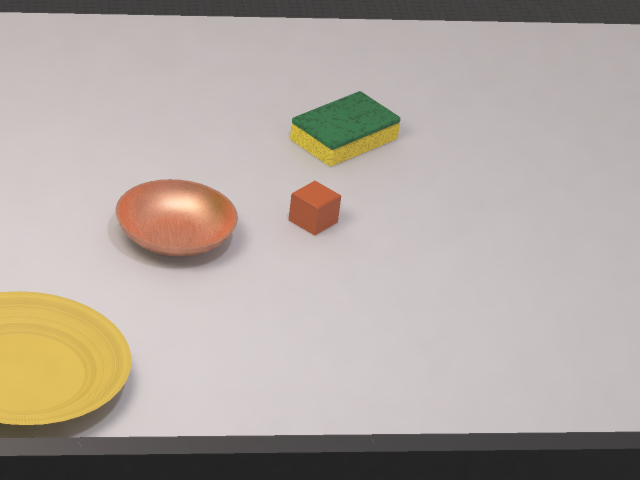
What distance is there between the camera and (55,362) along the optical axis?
213.3cm

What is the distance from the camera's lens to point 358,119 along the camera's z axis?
8.063 feet

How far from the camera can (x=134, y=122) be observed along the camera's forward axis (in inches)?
96.82

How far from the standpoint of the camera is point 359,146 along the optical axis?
2444 millimetres

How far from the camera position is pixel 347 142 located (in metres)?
2.43

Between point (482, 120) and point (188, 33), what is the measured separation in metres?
0.32

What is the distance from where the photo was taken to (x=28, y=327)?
7.097 feet

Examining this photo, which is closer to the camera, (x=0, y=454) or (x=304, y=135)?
(x=0, y=454)

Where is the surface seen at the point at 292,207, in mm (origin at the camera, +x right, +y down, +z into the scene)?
(-26, -30, 2336)

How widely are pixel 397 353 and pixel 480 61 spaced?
0.52 metres

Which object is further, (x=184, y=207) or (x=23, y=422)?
(x=184, y=207)

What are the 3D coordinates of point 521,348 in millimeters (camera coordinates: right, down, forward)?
(178, 96, 2224)

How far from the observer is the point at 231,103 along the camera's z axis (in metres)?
2.51

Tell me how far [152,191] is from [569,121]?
46.7 centimetres

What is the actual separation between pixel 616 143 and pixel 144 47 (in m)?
0.49

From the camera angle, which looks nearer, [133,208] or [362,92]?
[133,208]

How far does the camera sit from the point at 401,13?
425.3 centimetres
